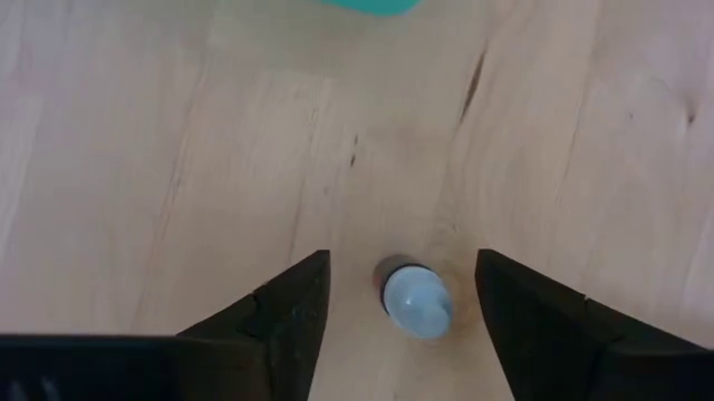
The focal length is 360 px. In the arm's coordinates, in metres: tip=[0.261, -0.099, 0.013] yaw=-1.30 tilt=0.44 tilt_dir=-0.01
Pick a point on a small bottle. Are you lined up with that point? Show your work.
Small bottle: at (415, 296)
Spot straight below the gripper: (381, 261)
Offset right in the picture ~ 0.005 m
Offset up in the picture ~ -0.008 m
Picture right, in the arm's axes = (cos(yaw), sin(yaw)) = (cos(-1.30), sin(-1.30)) = (0.267, -0.964)
Picture up, in the arm's axes = (-sin(yaw), cos(yaw)) = (0.964, 0.267)
Move = offset right * picture right + offset up * picture up = 0.005 * (0.267, -0.964) + (-0.008) * (0.964, 0.267) = (-0.006, -0.007) m
New position = tip + move = (0.261, -0.099) + (-0.006, -0.007) = (0.255, -0.106) m
Length of the move = sqrt((-0.006)**2 + (-0.007)**2) = 0.009 m
Lined up (within 0.02 m)? 0.009 < 0.02, so yes
